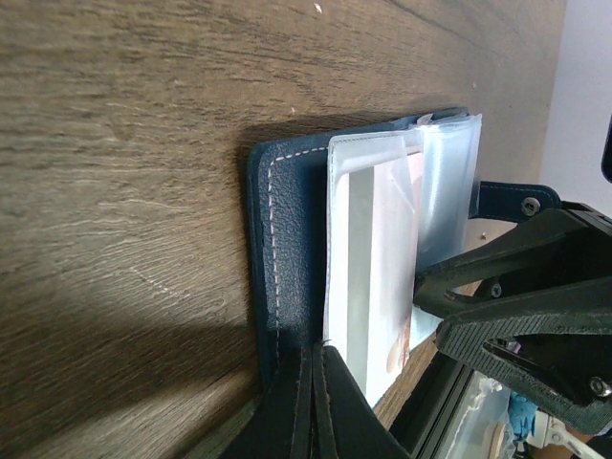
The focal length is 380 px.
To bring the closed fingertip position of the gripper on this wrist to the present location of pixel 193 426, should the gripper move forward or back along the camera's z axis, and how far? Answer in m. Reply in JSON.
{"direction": "back", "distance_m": 0.020}

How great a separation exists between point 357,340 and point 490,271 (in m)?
0.073

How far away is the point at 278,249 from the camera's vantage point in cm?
8.2

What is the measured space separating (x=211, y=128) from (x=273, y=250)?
28 millimetres

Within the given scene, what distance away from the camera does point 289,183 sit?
3.17 inches

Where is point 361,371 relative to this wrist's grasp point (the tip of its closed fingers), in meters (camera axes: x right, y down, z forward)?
(0.016, 0.009, 0.023)

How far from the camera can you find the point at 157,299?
64 millimetres

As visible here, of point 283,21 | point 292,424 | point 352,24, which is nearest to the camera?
point 292,424

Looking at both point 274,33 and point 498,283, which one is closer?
point 274,33

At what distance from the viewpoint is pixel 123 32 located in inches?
2.07

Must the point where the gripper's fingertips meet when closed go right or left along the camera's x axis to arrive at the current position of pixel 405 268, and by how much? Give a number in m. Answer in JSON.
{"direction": "right", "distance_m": 0.034}

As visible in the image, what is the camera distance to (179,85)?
2.41 inches

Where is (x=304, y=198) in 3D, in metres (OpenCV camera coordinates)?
(-0.001, -0.008, 0.086)

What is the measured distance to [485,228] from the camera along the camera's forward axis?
0.290m

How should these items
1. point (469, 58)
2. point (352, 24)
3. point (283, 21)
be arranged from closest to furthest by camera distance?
point (283, 21) < point (352, 24) < point (469, 58)

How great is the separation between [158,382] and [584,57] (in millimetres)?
734

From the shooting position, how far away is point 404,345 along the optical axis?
14.9 centimetres

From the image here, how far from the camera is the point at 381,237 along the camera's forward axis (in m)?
0.113

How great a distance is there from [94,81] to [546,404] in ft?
0.559

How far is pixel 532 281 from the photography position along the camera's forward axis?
16.5 centimetres

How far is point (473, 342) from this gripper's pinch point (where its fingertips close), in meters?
0.065

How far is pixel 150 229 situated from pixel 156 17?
0.107ft

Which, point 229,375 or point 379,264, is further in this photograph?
point 379,264

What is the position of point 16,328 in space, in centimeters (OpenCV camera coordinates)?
(-3.8, 1.2, 4.8)

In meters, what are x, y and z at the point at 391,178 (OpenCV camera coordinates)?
(0.024, -0.016, 0.111)

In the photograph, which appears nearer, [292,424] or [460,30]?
[292,424]
